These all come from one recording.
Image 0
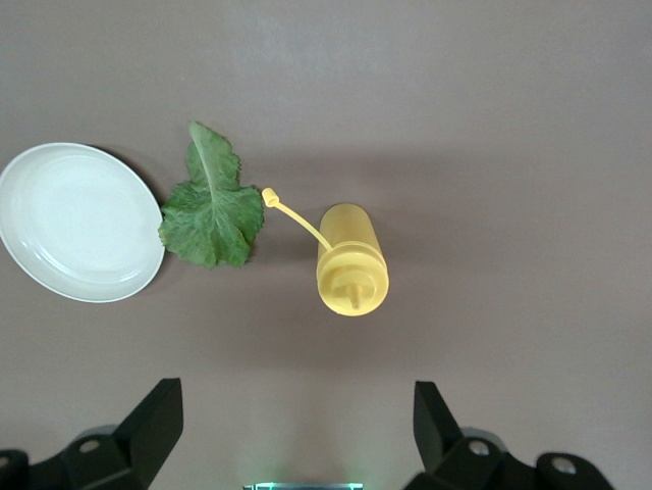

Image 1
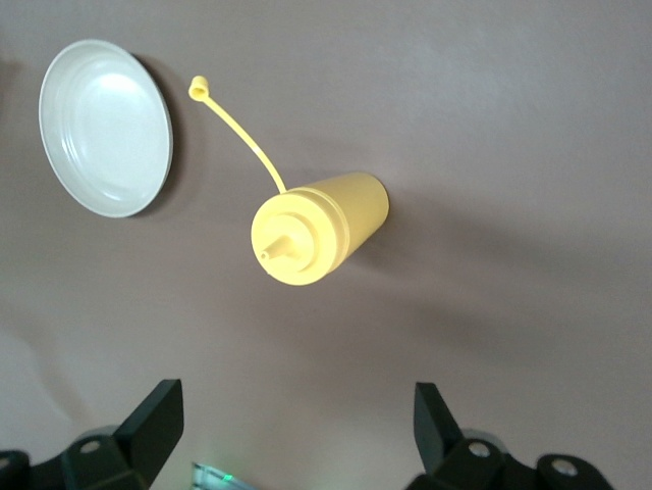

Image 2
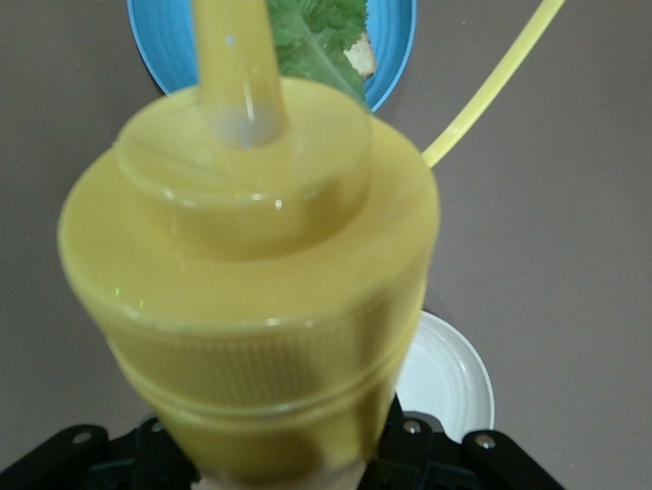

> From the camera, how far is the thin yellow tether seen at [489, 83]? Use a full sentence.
The scene depth at the thin yellow tether seen at [489, 83] is 32.6 cm.
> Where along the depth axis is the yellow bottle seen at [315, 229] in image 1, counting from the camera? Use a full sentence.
The yellow bottle seen at [315, 229] in image 1 sits 24.6 cm from the camera.
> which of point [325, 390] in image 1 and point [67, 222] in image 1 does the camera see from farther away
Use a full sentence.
Of the two, point [325, 390] in image 1 and point [67, 222] in image 1, the farther is point [67, 222] in image 1.
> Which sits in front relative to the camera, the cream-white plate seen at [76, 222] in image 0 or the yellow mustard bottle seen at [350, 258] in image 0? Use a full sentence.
Depth-wise, of the cream-white plate seen at [76, 222] in image 0 and the yellow mustard bottle seen at [350, 258] in image 0, the nearer is the yellow mustard bottle.
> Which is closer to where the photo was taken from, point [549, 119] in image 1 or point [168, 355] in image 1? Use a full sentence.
Comparing point [549, 119] in image 1 and point [168, 355] in image 1, the smaller distance from the camera belongs to point [549, 119] in image 1.
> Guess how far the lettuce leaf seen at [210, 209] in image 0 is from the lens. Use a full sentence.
Along the camera's viewing axis, the lettuce leaf seen at [210, 209] in image 0 is 46.6 cm out.
